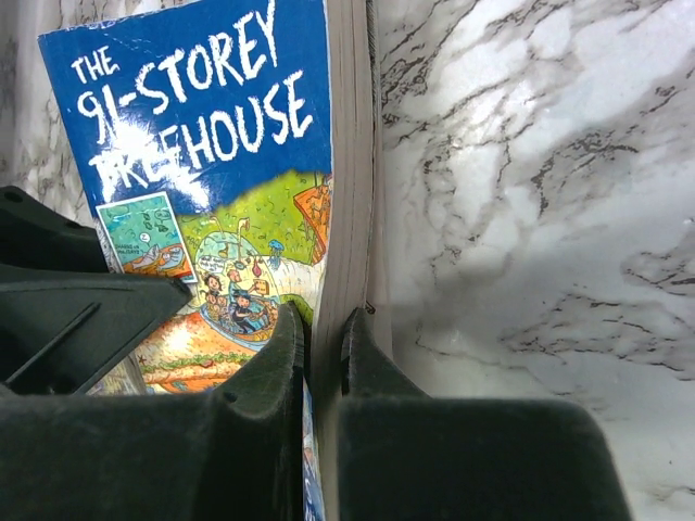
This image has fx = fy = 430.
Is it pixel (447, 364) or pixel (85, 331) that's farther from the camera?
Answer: Looking at pixel (447, 364) and pixel (85, 331), the one further back is pixel (85, 331).
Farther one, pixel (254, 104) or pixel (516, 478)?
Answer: Looking at pixel (254, 104) and pixel (516, 478), the one further back is pixel (254, 104).
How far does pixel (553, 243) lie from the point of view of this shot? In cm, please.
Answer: The z-distance from the camera to pixel (553, 243) is 11.6 centimetres.
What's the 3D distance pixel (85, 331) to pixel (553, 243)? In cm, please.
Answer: From pixel (85, 331) to pixel (553, 243) it is 17.9 centimetres.
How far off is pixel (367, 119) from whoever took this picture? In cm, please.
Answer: Seen from the camera, pixel (367, 119) lies at a depth of 12.8 centimetres.
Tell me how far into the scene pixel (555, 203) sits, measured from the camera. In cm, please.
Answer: Pixel (555, 203) appears at a camera distance of 11.3 centimetres.
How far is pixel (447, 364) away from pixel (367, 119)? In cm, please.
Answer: Going straight from pixel (447, 364) to pixel (367, 119) covers 8.7 centimetres.
